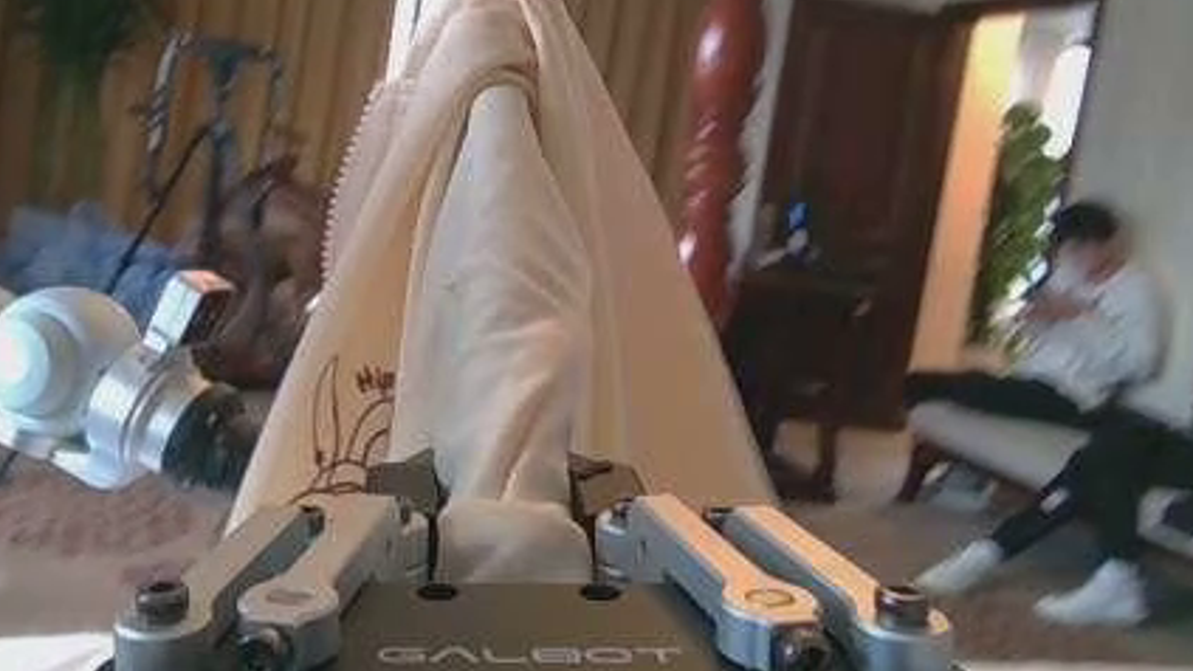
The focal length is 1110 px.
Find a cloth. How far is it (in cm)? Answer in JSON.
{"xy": [1092, 353], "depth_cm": 401.6}
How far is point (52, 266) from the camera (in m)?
4.046
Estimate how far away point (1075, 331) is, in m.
4.060
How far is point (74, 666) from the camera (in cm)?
78.3
